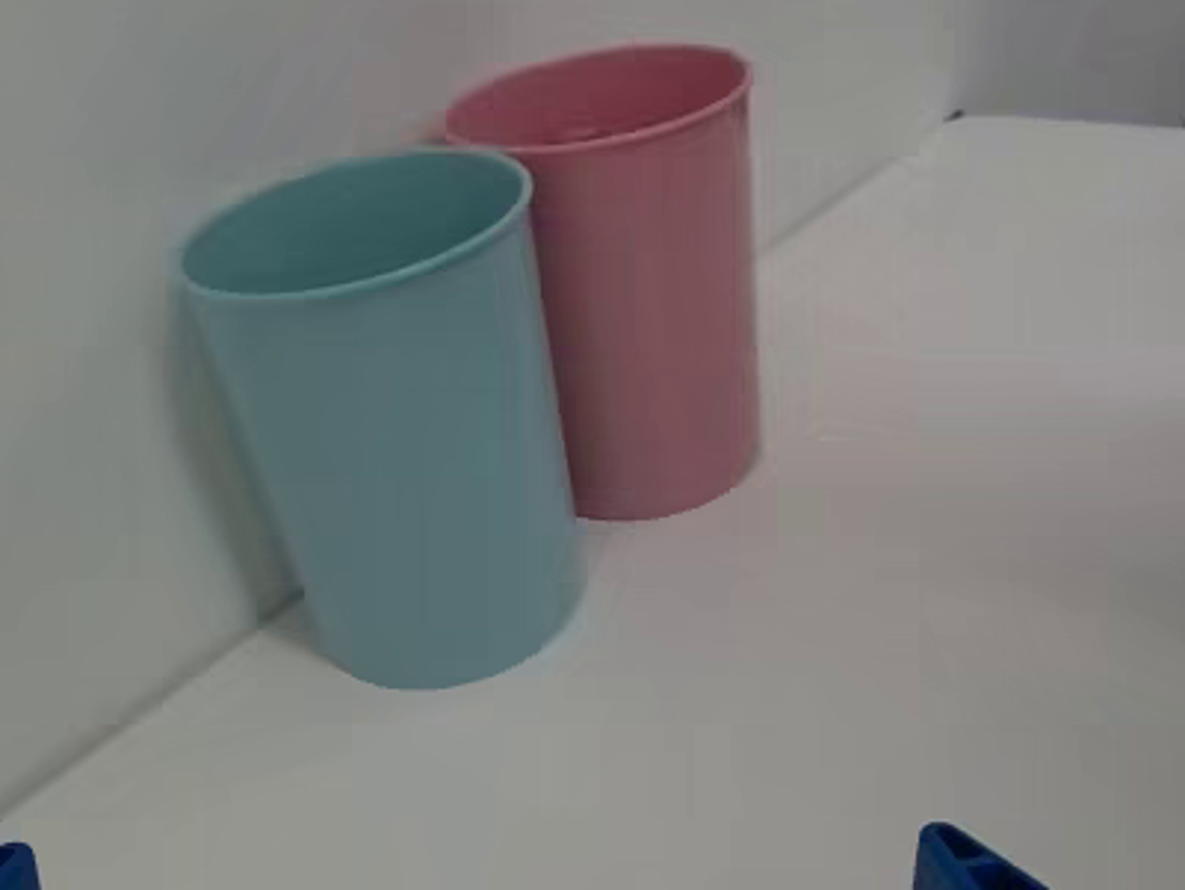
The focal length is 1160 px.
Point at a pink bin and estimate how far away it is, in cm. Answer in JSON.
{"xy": [625, 285], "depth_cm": 58.1}
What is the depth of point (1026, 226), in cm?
87.2
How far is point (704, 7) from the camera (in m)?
0.770
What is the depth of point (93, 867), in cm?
53.5
